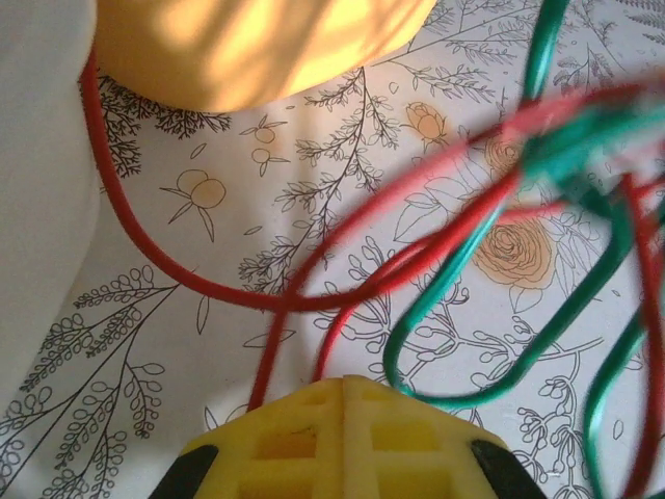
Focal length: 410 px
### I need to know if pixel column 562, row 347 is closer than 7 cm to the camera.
no

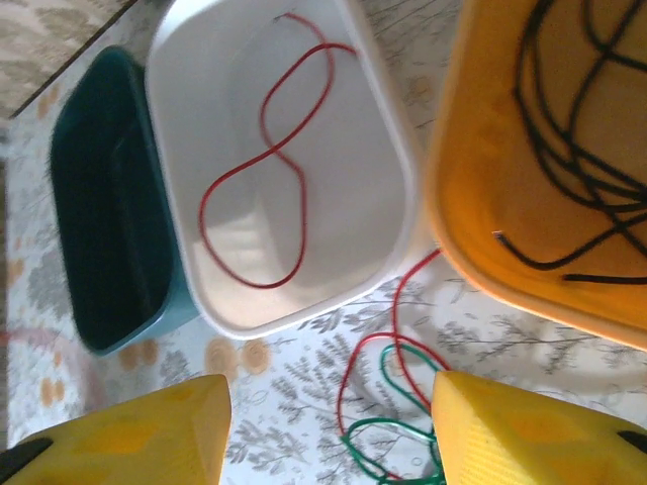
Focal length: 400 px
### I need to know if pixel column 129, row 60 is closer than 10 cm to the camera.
no

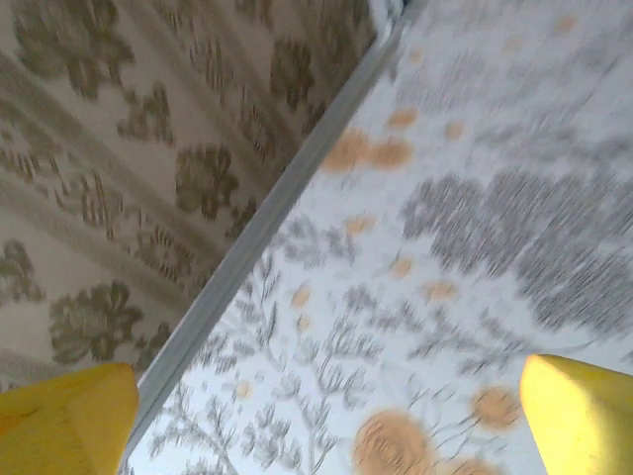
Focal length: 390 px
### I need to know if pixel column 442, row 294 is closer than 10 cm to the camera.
no

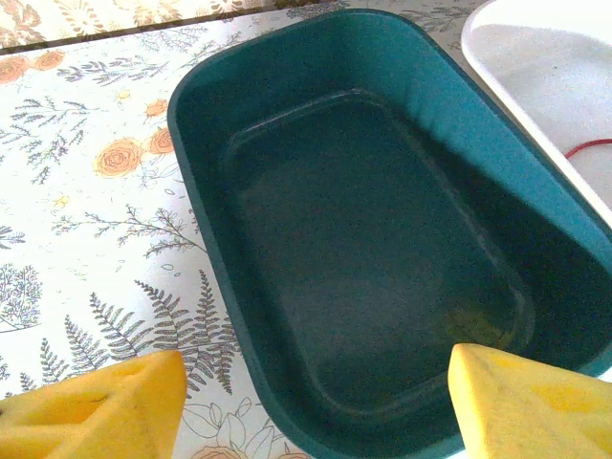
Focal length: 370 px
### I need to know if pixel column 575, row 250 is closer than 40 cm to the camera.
yes

